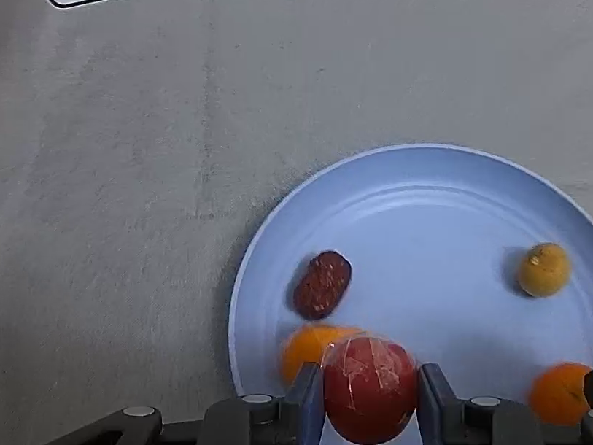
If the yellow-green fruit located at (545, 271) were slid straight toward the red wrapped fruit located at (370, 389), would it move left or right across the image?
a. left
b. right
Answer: a
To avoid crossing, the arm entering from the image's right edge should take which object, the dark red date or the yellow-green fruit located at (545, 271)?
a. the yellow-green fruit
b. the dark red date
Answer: a
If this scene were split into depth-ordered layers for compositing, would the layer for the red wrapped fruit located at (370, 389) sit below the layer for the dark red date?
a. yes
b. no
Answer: b
